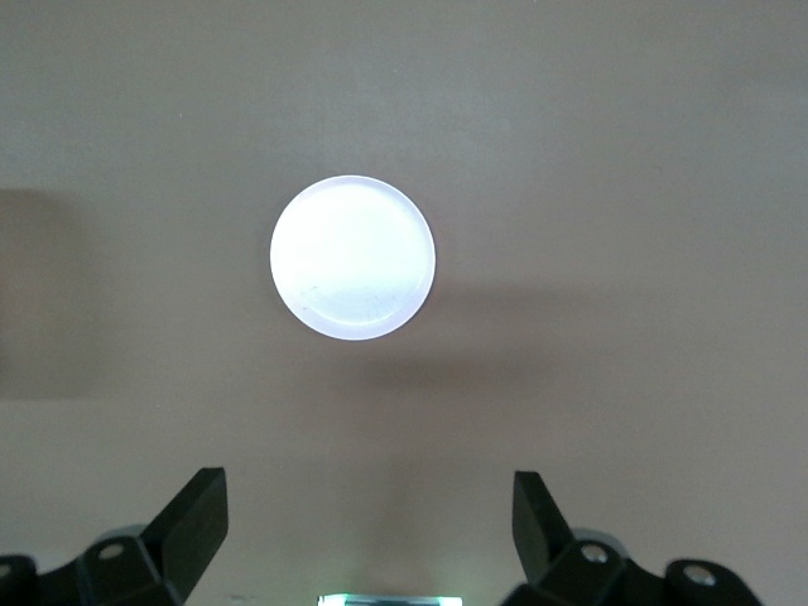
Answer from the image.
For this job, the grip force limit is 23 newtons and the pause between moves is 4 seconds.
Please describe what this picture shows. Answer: A bright white disc stands out against a plain greyish surface with soft shadows, with black gripper fingers at the bottom edge.
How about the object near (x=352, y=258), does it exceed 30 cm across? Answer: No.
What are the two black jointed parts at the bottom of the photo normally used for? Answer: They are normally used to grip and hold objects.
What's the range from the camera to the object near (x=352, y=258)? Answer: The object near (x=352, y=258) lies at roughly 56.2 cm from the camera.
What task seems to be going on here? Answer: No clear task is visible
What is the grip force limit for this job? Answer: 23 newtons
